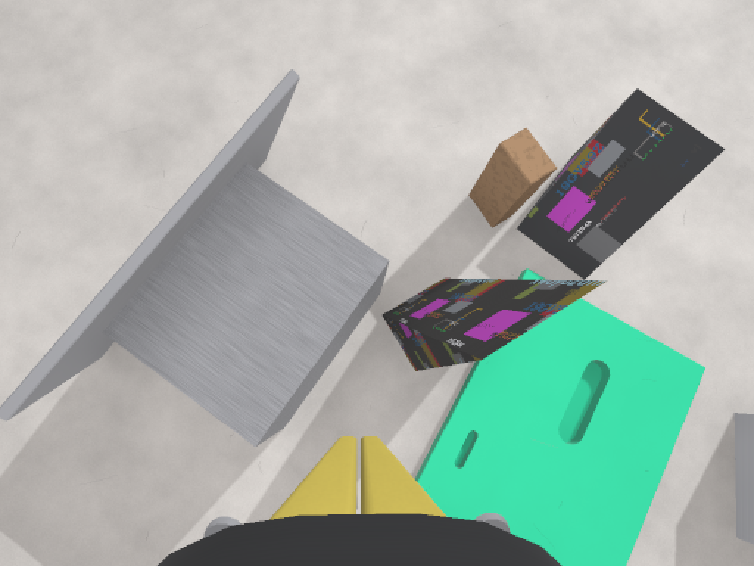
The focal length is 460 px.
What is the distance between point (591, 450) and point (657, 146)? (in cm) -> 18.8
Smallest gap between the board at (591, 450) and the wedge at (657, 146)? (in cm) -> 1.8
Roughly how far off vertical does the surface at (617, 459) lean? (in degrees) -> 90
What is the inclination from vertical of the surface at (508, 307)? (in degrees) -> 15
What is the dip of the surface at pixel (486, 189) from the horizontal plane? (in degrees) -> 90
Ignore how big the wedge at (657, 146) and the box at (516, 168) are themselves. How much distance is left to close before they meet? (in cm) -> 0.8
